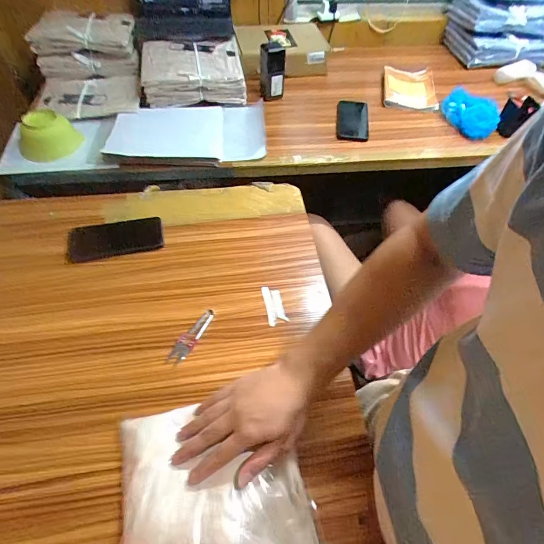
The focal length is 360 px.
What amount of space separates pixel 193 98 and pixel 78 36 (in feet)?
1.015

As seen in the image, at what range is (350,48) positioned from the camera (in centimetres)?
115.9

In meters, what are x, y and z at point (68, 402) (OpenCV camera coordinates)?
(-0.280, 0.179, 0.491)

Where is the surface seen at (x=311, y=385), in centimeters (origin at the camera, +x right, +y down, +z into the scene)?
(4.6, 13.3, 41.8)

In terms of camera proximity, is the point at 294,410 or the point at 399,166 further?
the point at 399,166

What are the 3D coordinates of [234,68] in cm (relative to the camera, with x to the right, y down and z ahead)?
(-9.7, -51.9, 91.4)

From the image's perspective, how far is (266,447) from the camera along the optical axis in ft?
1.359

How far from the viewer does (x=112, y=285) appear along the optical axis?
1.994 ft

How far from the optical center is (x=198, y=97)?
2.974 ft

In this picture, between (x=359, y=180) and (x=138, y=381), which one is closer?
(x=138, y=381)

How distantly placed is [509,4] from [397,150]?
63.3 centimetres

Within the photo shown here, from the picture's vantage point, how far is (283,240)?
687 millimetres

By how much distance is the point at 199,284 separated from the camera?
618mm

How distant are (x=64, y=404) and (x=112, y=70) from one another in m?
0.862

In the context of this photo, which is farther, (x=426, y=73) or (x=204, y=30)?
(x=426, y=73)

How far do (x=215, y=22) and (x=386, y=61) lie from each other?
553 millimetres

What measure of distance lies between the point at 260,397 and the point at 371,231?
2.676ft

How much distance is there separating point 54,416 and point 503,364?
525mm

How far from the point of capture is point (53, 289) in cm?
59.7

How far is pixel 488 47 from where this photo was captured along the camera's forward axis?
1076 millimetres

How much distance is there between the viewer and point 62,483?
0.436 m

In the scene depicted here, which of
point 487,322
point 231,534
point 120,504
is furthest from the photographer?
point 120,504

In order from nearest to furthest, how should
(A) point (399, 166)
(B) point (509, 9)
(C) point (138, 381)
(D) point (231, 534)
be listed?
1. (D) point (231, 534)
2. (C) point (138, 381)
3. (A) point (399, 166)
4. (B) point (509, 9)
